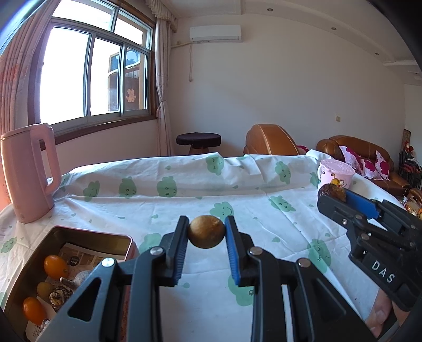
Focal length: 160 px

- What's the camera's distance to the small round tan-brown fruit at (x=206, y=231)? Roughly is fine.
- That's 10 cm.
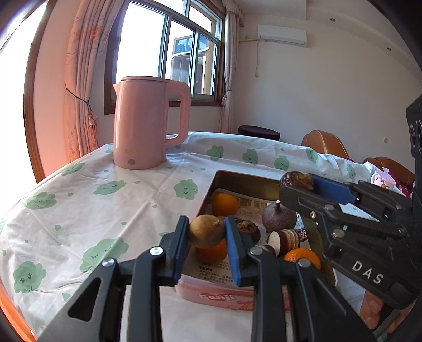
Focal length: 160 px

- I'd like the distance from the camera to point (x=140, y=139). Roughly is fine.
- Depth: 33 cm.
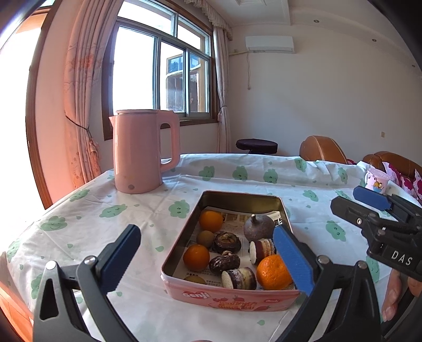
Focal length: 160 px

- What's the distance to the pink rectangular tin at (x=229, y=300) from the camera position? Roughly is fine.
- Roughly 12 cm from the viewpoint.
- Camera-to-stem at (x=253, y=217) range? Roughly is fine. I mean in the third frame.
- The depth is 21 cm.
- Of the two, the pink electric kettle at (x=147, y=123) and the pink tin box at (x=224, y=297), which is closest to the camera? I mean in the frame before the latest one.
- Looks like the pink tin box.
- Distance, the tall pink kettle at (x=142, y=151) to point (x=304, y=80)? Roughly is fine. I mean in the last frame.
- About 264 cm apart.
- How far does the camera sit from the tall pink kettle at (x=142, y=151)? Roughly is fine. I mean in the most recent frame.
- It's about 37 cm away.
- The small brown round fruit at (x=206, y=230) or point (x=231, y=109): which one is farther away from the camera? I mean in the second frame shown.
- Point (x=231, y=109) is more distant.
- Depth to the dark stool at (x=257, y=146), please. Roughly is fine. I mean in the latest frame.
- Looks like 202 cm.
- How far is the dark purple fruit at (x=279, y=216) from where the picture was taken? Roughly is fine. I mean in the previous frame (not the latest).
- The depth is 18 cm.
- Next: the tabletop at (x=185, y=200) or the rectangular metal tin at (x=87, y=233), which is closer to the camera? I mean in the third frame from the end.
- The rectangular metal tin is nearer the lens.
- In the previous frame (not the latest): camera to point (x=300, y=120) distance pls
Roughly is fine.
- Point (x=300, y=120) sits about 206 cm away.
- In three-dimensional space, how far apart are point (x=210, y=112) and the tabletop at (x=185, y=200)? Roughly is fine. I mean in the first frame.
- Just about 225 cm.
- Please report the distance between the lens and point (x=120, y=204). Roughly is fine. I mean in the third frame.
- The depth is 33 cm.
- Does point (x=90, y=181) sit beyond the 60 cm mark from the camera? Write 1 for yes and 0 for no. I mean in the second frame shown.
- 0
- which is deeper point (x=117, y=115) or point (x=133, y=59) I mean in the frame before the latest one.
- point (x=133, y=59)
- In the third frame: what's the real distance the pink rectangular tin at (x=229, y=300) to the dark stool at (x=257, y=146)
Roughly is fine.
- 208 cm
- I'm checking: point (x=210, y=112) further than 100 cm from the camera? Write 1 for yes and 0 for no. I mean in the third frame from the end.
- 1
